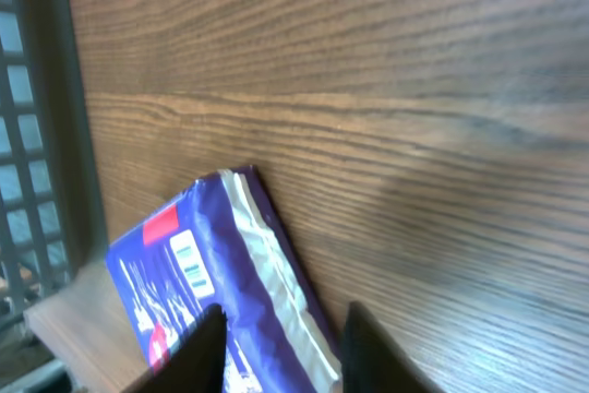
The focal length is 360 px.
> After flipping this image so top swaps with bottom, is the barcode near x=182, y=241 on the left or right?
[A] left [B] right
A
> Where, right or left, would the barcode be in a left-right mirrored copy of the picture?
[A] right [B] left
A
